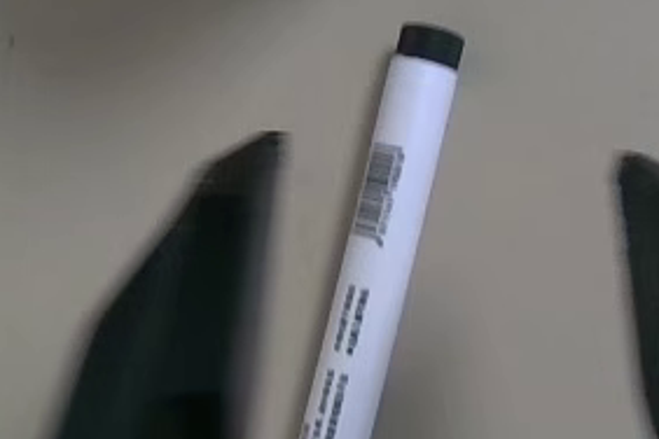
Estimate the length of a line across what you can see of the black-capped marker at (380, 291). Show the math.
Physical size ≈ 1.4 cm
Edge pixels: (337, 281), (406, 298)
Apparent size = √((406 - 337)² + (298 - 281)²) = 71 px
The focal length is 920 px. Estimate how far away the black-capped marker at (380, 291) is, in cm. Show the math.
Depth = focal length · physical size / apparent size = 920 · 1.4 / 71 = 18.1 cm
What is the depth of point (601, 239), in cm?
17.8
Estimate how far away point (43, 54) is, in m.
0.220
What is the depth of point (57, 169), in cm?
21.3
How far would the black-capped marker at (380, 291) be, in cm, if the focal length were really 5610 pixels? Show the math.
Depth = focal length · physical size / apparent size = 5610 · 1.4 / 71 = 110.6 cm
